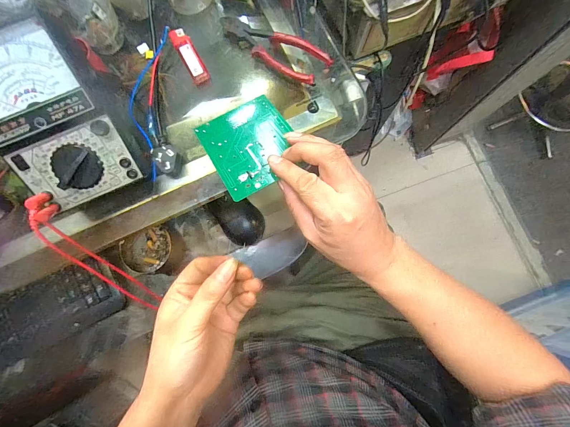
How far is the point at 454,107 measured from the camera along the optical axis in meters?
0.96

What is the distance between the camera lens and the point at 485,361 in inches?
11.37

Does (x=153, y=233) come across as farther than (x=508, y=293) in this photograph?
No

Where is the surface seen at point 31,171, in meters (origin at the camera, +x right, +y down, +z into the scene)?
(-0.257, -0.042, 0.285)

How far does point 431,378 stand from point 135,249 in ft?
1.55

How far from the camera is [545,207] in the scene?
1.42 metres

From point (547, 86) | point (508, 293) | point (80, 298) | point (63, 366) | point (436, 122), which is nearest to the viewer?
point (80, 298)

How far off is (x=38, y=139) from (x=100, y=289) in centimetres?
24.3

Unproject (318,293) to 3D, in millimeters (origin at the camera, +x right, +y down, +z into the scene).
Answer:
(62, 149, 525)

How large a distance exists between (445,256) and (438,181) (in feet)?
1.07

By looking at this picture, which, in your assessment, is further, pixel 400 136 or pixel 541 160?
pixel 541 160

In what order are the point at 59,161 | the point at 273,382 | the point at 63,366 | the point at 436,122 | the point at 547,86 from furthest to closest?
the point at 547,86
the point at 436,122
the point at 63,366
the point at 273,382
the point at 59,161

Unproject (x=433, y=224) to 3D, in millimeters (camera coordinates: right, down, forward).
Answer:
(648, 48, 1227)

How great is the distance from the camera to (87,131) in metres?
0.28

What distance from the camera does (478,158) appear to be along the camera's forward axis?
1.29 m

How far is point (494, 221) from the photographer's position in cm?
121.1

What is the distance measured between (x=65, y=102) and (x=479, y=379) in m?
0.50

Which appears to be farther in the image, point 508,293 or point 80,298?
point 508,293

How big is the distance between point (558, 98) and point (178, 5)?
178.9cm

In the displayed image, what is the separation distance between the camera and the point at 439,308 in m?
0.29

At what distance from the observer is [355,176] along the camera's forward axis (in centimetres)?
25.5

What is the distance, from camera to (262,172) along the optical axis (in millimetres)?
283

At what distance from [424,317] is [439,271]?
0.171 feet
